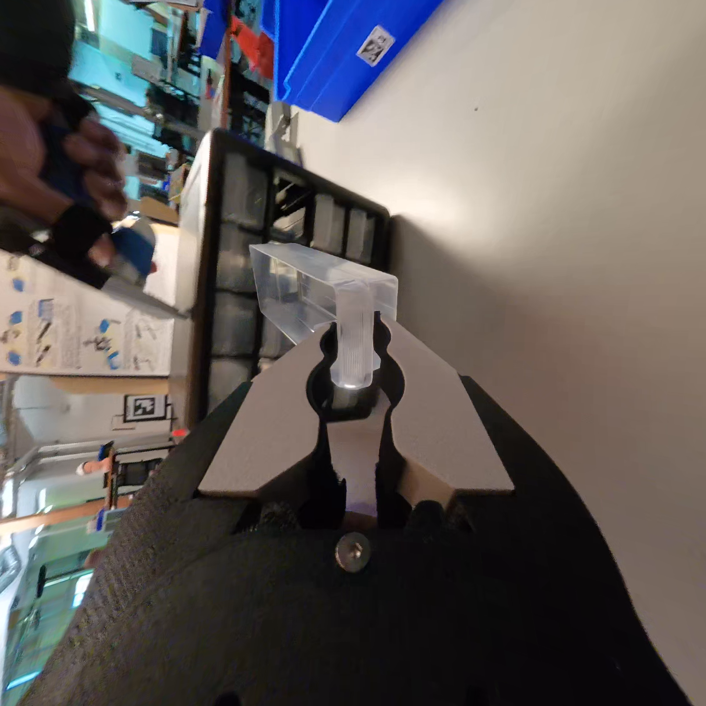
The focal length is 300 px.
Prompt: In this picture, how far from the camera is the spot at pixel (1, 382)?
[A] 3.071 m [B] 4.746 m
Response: [B]

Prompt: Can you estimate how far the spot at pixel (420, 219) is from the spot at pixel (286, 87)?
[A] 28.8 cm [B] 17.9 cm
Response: [A]

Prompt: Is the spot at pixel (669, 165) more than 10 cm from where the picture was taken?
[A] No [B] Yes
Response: [B]

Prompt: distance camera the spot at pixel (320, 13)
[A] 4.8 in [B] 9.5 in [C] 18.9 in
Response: [C]

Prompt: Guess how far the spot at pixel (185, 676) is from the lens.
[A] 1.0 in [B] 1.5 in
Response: [B]

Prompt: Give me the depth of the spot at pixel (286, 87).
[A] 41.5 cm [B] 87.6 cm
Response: [A]

